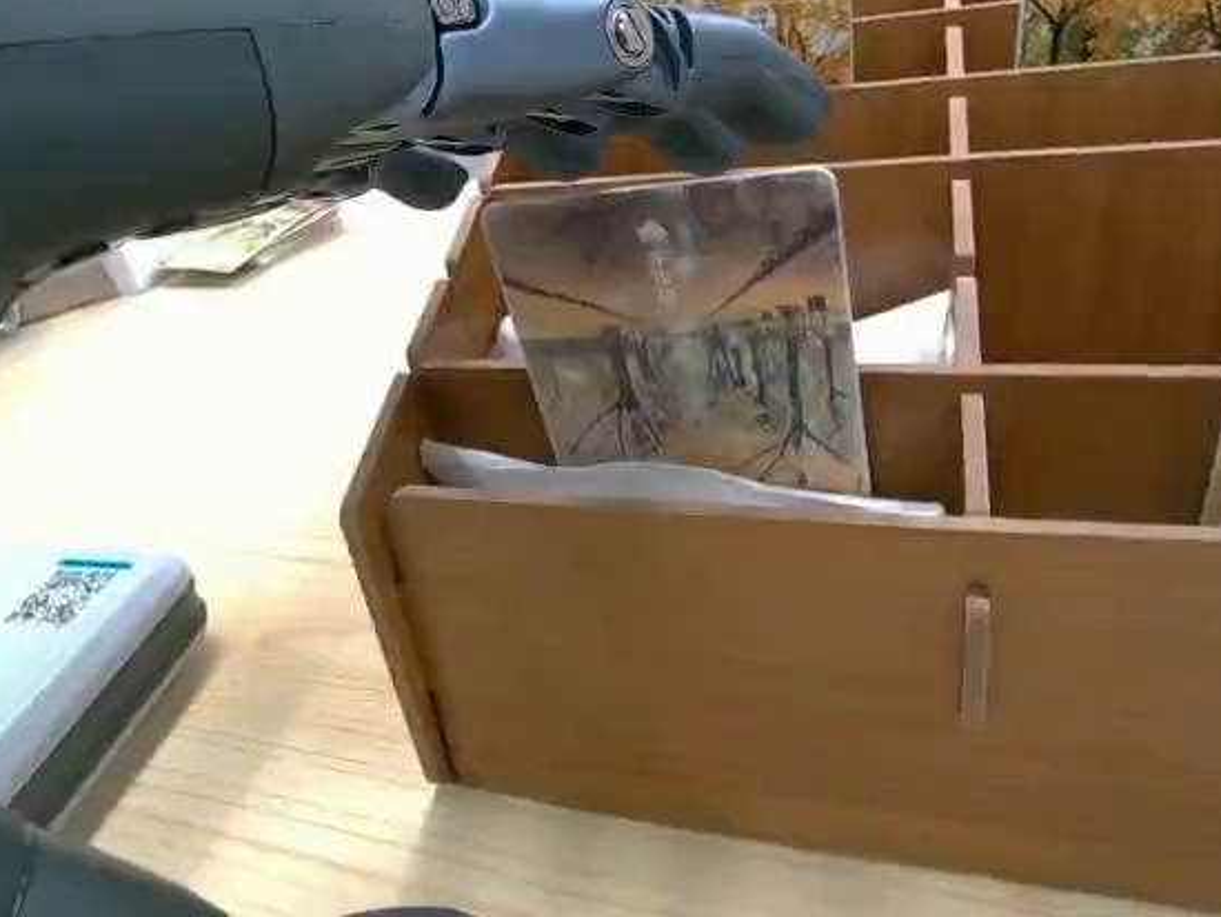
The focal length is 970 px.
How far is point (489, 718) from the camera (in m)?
0.181
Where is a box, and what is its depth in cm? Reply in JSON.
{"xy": [953, 676], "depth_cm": 14.2}
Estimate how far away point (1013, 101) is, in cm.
19.0
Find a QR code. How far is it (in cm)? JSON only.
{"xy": [69, 591], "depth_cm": 22.5}
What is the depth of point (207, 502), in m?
0.313
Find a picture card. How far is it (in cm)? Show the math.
Location: (673, 327)
Opposite edges: (521, 353), (850, 328)
Size in the image = √((850 - 521)² + (353 - 328)²) = 330 px
True size ≈ 5.2 cm
Distance from the camera = focal length × true size / size in the image = 970 × 5.2 / 330 = 15.3 cm
